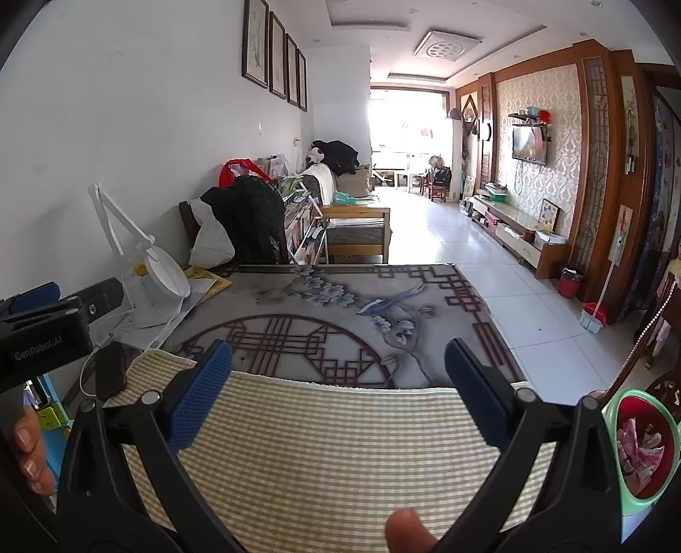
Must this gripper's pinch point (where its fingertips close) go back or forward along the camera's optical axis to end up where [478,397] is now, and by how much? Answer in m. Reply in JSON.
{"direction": "back", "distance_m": 0.053}

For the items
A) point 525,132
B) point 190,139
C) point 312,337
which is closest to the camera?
point 312,337

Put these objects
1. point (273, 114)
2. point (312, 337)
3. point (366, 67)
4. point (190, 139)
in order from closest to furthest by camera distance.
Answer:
1. point (312, 337)
2. point (190, 139)
3. point (273, 114)
4. point (366, 67)

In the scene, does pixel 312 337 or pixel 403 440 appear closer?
pixel 403 440

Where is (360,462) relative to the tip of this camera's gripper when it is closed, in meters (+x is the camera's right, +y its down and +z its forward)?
(0.026, 0.207, 0.131)

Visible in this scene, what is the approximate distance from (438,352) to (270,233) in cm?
72.2

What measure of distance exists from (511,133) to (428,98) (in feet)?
7.410

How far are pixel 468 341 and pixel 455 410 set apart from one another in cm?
16.5

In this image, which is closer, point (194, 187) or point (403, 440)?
point (403, 440)

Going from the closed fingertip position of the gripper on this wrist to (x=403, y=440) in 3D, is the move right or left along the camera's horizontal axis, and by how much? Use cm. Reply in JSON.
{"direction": "right", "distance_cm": 8.4}

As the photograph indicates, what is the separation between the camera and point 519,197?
2721mm

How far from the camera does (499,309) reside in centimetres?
168.6

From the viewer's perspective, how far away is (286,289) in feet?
2.117

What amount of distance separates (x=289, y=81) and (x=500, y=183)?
313.0 centimetres

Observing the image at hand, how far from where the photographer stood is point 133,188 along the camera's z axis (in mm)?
543

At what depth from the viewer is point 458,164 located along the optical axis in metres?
4.331

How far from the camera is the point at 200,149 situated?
86.4 cm

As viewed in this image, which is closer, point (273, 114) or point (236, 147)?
point (236, 147)

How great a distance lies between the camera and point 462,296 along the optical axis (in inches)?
22.88

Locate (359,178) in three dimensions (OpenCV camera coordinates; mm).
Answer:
(269, -1149, 3274)

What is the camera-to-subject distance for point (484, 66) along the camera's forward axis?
2.495m

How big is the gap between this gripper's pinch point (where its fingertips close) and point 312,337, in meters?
0.374

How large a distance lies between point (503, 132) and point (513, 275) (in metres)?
2.249

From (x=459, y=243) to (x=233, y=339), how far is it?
2879 millimetres

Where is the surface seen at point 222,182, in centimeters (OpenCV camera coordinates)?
(-50.5, -37.0, 102.2)

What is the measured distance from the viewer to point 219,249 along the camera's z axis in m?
0.749

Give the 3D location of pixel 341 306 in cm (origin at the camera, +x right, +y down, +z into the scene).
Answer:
(0.7, 8.6, 57.4)
